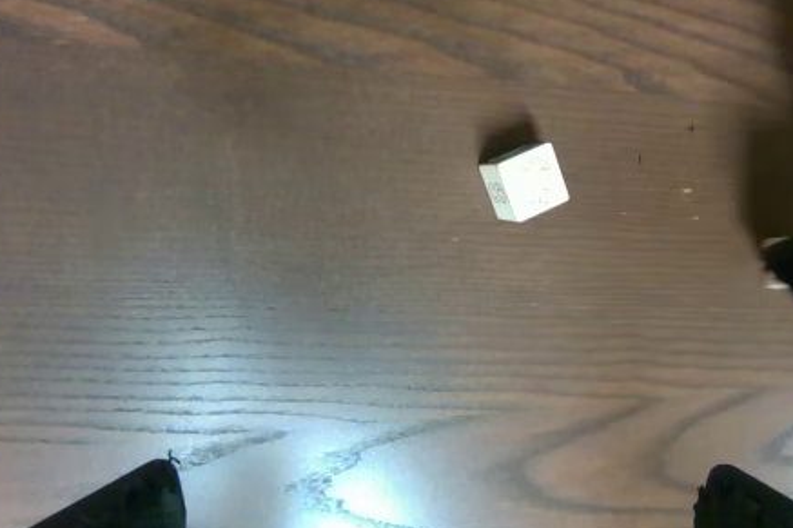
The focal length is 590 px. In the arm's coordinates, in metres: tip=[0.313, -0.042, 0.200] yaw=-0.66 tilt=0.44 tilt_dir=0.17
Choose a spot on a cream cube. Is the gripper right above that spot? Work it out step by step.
Cream cube: at (519, 175)
Spot straight below the gripper: (313, 297)
Offset right in the picture ≈ 0.095 m
Offset up in the picture ≈ 0.060 m
Picture right, in the arm's axes = (cos(yaw), sin(yaw)) = (cos(-0.66), sin(-0.66)) = (0.790, -0.613)
Picture up, in the arm's axes = (-sin(yaw), cos(yaw)) = (0.613, 0.790)
Move = offset right * picture right + offset up * picture up = 0.095 * (0.790, -0.613) + 0.060 * (0.613, 0.790) = (0.112, -0.011) m
Goal = tip + move = (0.313, -0.042) + (0.112, -0.011) = (0.425, -0.053) m
Distance to move = sqrt(0.112^2 + (-0.011)^2) = 0.113 m
Lined up (within 0.02 m)? 0.113 >= 0.02, so no
